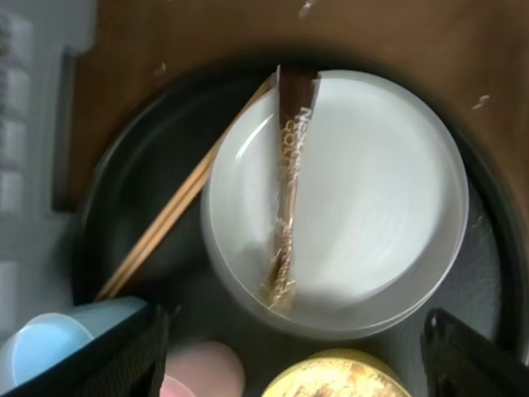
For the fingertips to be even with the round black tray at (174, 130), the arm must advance 24.3 cm.
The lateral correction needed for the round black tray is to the left.
